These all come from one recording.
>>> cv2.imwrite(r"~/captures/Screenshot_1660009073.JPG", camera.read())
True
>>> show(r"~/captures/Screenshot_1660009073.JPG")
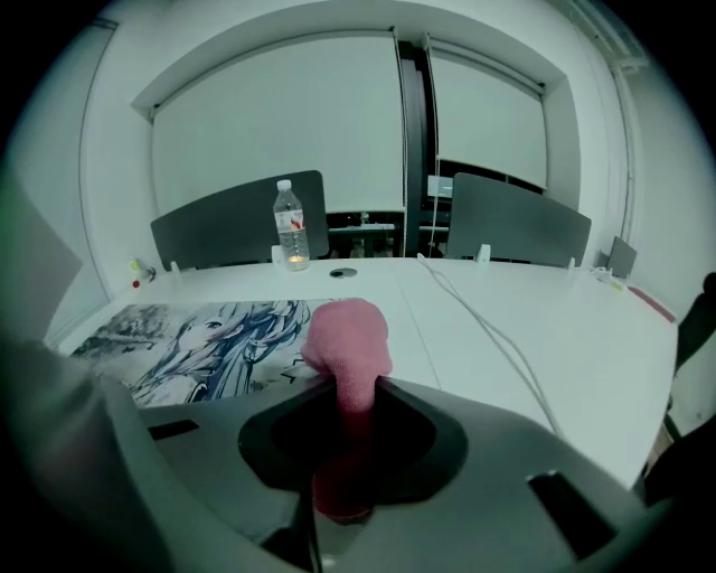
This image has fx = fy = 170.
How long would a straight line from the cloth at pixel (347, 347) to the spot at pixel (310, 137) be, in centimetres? 71.9
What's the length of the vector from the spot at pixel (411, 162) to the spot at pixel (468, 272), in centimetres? 46.5
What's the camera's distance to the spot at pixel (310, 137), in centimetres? 48.0
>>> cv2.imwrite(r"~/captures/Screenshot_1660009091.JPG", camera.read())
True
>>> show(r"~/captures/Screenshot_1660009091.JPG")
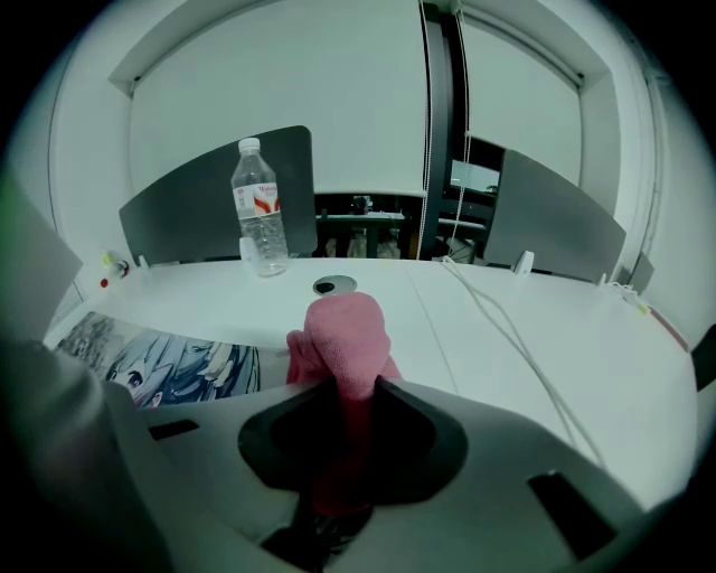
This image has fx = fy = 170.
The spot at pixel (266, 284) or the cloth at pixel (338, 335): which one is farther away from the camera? spot at pixel (266, 284)
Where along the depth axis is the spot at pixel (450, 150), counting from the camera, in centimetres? 43.6
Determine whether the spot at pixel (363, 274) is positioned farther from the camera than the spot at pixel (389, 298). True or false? true
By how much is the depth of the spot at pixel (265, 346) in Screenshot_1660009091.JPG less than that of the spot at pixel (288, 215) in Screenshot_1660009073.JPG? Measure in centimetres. 21.2
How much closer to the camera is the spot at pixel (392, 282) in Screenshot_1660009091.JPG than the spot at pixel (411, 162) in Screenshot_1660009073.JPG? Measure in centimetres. 27.0
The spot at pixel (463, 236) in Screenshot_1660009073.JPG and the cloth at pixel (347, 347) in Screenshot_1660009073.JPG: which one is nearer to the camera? cloth at pixel (347, 347) in Screenshot_1660009073.JPG
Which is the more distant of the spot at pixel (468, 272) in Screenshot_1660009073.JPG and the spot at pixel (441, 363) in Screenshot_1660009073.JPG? spot at pixel (468, 272) in Screenshot_1660009073.JPG
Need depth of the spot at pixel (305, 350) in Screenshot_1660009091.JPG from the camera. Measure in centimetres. 12.1
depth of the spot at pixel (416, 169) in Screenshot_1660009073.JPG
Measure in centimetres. 56.1
